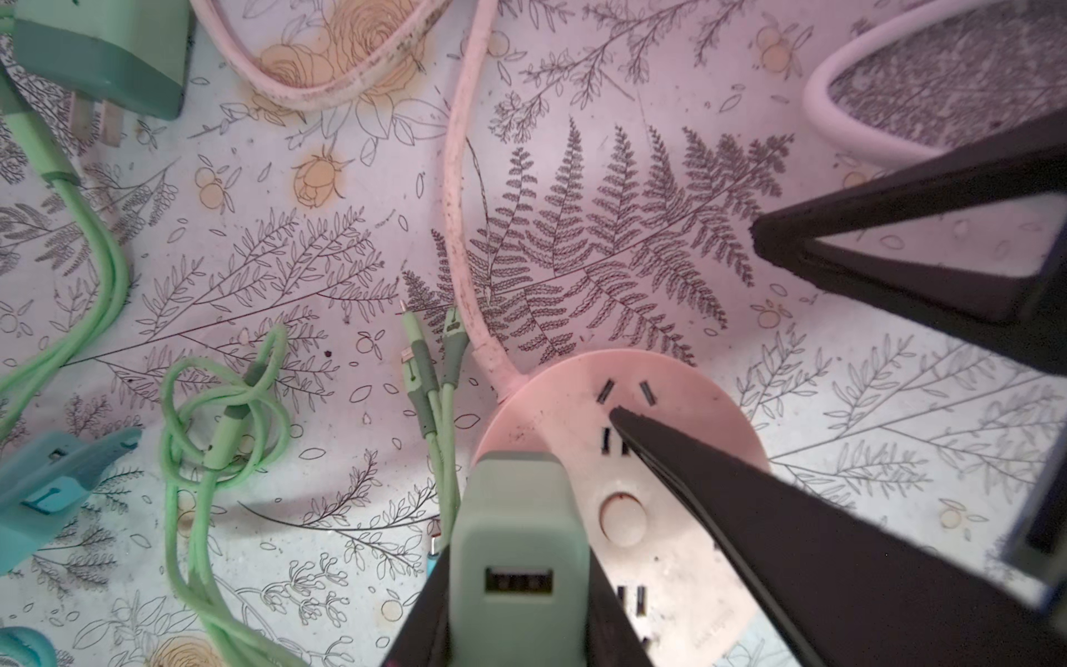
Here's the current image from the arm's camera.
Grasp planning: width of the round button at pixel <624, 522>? 13mm
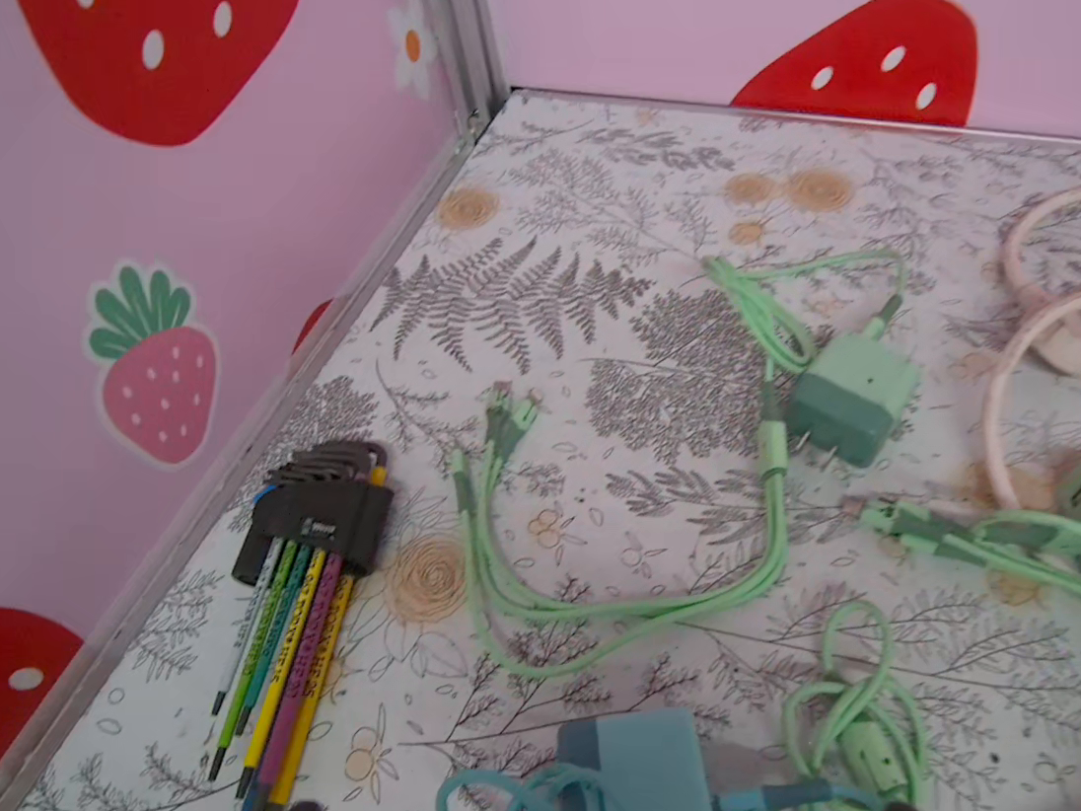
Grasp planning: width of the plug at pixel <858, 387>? 42mm
